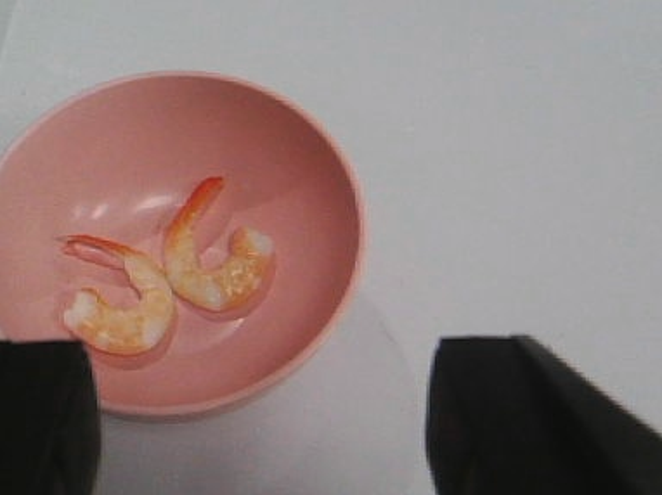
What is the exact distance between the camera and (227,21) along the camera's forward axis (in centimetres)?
42.0

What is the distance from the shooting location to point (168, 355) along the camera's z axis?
32.4 cm

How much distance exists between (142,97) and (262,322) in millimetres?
100

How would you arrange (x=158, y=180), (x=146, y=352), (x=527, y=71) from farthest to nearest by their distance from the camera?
(x=527, y=71) → (x=158, y=180) → (x=146, y=352)

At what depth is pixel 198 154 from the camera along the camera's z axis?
13.71 inches

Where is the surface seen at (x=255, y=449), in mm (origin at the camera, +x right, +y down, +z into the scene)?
(-28, 74, 321)

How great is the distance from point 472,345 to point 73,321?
0.751 ft

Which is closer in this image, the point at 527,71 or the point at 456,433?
the point at 456,433

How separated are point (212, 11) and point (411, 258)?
6.54 inches

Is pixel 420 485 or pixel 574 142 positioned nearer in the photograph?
pixel 420 485

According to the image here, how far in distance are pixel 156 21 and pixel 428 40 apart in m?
0.14

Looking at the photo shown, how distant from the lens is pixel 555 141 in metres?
0.40

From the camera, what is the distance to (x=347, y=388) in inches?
13.18

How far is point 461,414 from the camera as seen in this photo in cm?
10.2

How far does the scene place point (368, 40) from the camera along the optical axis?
1.377 ft

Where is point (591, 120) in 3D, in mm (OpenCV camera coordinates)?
(119, -59, 406)

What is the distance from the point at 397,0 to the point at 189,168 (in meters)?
0.16

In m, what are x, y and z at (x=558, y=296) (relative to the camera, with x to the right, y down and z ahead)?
(0.091, 0.019, 0.360)

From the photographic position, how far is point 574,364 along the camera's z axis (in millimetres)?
347

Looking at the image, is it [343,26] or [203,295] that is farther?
[343,26]

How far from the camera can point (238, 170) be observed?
34.9 cm

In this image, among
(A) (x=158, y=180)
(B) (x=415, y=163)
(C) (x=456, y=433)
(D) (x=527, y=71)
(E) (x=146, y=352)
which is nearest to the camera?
(C) (x=456, y=433)

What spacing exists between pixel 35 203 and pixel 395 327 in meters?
0.15
